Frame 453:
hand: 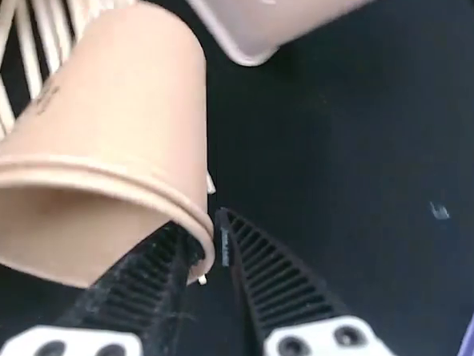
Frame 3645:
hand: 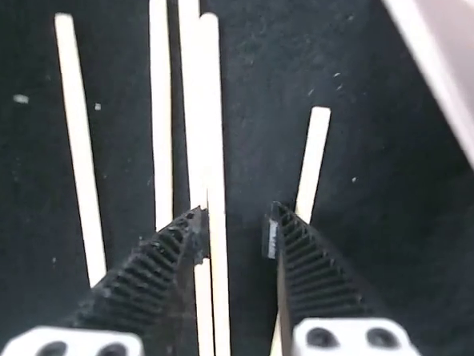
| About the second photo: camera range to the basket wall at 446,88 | 11.8 cm |
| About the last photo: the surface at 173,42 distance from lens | 11.2 cm |
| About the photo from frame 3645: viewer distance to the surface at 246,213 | 13.0 cm |
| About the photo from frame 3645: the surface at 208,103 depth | 11.6 cm |
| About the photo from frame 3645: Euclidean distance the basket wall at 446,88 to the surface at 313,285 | 7.8 cm |
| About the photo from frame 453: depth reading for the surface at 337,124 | 27.3 cm |
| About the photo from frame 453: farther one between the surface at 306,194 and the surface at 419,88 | the surface at 419,88 |
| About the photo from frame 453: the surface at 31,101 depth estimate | 18.3 cm |
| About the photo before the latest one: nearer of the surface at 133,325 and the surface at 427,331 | the surface at 133,325 |
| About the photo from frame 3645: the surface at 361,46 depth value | 11.5 cm |
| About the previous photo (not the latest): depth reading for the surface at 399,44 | 30.3 cm |
